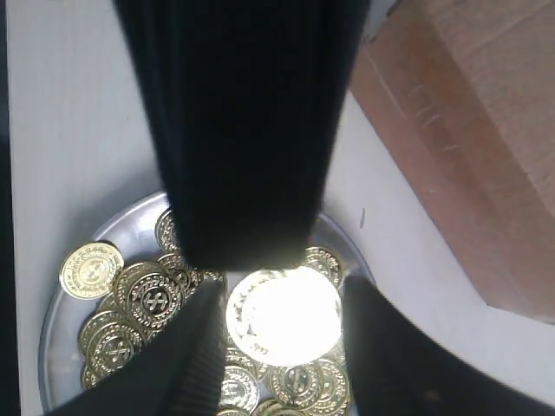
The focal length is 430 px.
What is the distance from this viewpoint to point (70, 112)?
271mm

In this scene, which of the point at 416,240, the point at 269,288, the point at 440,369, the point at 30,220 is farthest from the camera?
the point at 416,240

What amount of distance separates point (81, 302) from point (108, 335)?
2.5 cm

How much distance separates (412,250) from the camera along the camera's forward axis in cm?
29.6

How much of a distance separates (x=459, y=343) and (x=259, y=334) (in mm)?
225

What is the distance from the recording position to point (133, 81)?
27.9 centimetres

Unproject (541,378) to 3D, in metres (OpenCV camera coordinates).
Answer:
(0.185, 0.131, 0.300)

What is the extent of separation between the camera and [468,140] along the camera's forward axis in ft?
0.701

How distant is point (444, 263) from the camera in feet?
0.980

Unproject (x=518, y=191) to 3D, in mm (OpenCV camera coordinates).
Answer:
(114, 0, 204)

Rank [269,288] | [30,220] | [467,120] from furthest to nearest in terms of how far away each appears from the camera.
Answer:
[30,220] → [467,120] → [269,288]

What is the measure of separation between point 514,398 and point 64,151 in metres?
0.270

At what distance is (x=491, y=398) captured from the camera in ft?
0.208

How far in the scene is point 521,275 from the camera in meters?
0.235

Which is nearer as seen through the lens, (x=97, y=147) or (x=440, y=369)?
(x=440, y=369)

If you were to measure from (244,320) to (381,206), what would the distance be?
0.196 meters

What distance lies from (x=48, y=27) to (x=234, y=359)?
0.786ft

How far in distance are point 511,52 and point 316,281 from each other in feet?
0.509

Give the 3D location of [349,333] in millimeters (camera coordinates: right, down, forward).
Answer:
(19, 36, 109)

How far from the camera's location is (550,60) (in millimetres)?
202

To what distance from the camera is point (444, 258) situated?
29.9 centimetres

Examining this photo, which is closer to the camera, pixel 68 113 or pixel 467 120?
pixel 467 120

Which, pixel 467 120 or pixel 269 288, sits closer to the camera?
pixel 269 288
